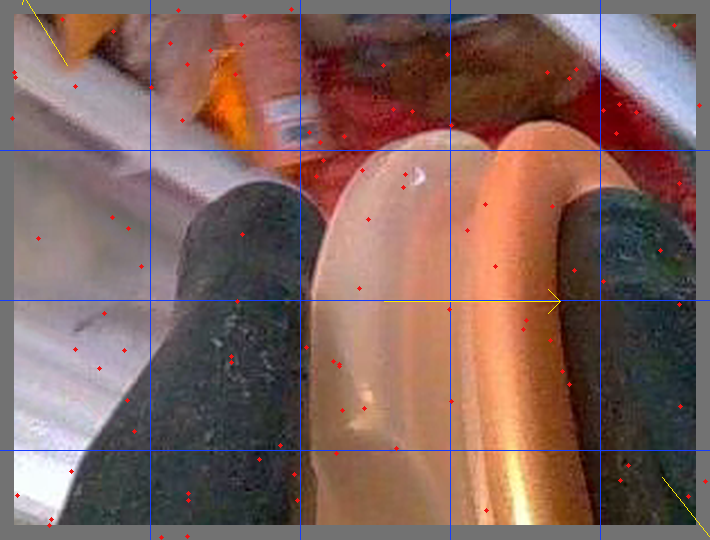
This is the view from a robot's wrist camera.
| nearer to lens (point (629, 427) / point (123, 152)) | Point (629, 427) |
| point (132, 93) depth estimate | 453 mm |
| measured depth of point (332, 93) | 500 mm |
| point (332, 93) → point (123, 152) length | 118 mm |
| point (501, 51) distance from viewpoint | 486 mm |
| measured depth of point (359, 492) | 78 mm |
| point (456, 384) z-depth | 81 mm |
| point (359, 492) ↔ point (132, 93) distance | 406 mm |
